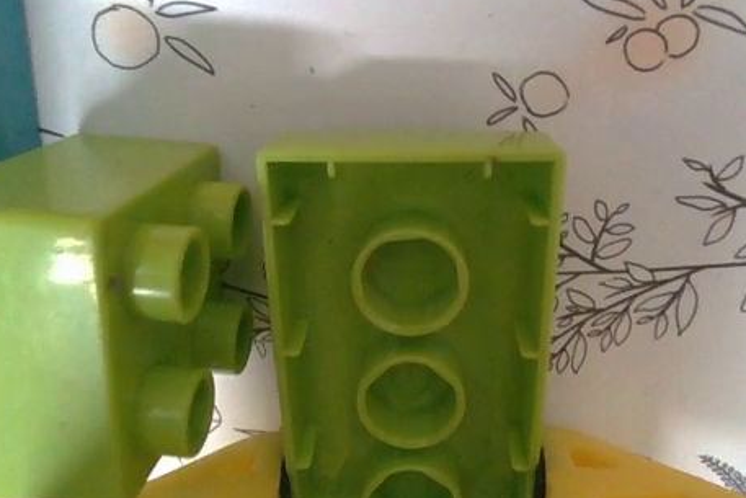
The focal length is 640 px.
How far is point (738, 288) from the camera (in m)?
0.08
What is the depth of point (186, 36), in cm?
7.8
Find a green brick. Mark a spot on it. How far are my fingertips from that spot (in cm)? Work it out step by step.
Where the fingertips would meet: at (409, 462), depth ≈ 9.3 cm
Green brick: at (410, 368), depth ≈ 8.2 cm
Ahead = object depth - fingertip depth = 8.2 - 9.3 = -1.1 cm
Right of the fingertips ≈ 0.0 cm
Down from the fingertips ≈ -1.6 cm
Straight-line distance = sqrt(ahead^2 + right^2 + down^2) = sqrt((-1.1)^2 + 0.0^2 + (-1.6)^2) = 1.9 cm
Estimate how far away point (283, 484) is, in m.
0.08
